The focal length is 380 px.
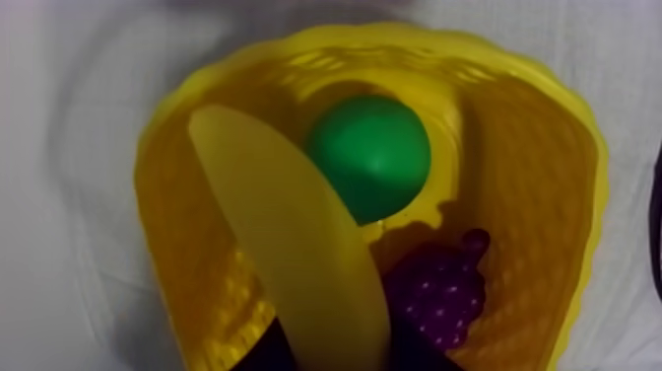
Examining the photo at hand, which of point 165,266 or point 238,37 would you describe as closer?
point 165,266

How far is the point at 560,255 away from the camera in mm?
142

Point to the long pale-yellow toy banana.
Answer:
[286,247]

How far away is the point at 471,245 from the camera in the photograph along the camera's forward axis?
0.22 metres

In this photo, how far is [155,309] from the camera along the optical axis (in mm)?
345

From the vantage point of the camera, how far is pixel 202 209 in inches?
7.43

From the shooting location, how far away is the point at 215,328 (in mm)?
208

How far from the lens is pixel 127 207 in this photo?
0.30m

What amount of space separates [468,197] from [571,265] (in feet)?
0.31

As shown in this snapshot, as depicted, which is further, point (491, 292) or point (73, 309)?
point (73, 309)

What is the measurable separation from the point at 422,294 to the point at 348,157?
95 mm

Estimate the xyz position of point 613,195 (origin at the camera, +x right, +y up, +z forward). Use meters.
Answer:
(0.200, -0.005, 0.215)

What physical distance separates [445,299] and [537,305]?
0.06 m

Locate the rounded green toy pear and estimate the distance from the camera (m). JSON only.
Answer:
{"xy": [371, 153], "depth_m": 0.181}

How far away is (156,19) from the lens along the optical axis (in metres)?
0.23

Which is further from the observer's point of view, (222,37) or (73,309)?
(73,309)

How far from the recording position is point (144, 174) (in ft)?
0.51

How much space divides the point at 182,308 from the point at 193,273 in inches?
0.78

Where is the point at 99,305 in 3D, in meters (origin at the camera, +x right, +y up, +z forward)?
(-0.273, -0.137, 0.373)
